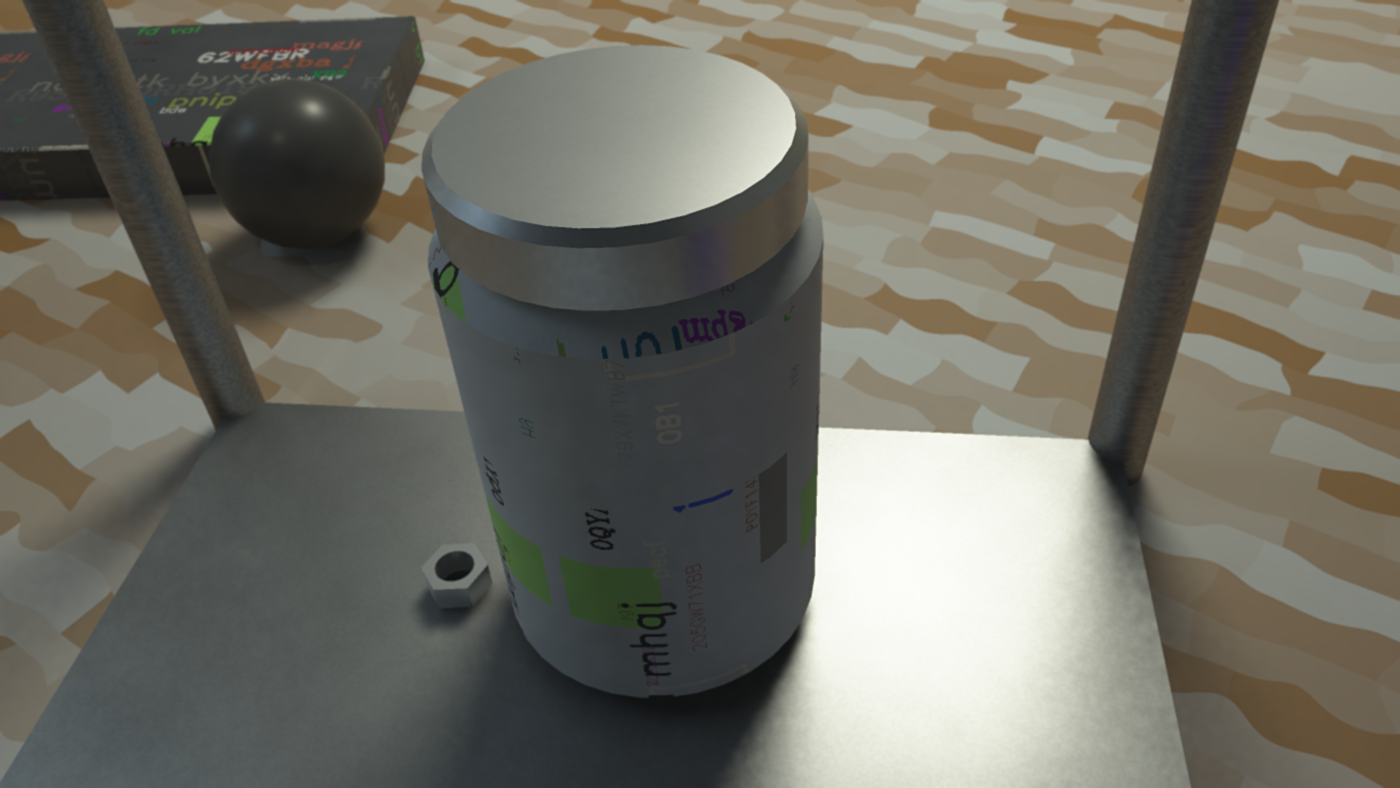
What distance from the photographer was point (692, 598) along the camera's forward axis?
8.36 inches

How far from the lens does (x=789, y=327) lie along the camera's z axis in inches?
7.32

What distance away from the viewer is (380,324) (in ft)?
1.15

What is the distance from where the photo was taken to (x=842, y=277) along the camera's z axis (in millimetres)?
357

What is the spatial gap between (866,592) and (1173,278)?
93 mm

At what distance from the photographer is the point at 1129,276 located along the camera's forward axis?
9.95 inches

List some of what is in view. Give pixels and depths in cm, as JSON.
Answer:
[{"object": "ball", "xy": [297, 163], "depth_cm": 34.7}, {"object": "jar", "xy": [637, 355], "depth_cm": 17.3}]

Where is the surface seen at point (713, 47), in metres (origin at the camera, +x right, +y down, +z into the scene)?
(0.006, -0.142, 0.479)

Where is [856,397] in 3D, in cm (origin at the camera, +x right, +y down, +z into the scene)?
(4.2, 0.1, 31.6)

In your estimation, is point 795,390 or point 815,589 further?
point 815,589

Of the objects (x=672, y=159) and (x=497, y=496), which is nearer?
(x=672, y=159)

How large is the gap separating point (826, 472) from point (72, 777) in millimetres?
173

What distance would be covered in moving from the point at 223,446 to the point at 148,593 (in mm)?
48

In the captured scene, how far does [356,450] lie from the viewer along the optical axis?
0.30 meters

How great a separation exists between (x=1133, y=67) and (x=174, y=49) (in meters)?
0.37

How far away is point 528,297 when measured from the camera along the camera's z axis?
17.2cm

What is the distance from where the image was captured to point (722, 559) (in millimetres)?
208
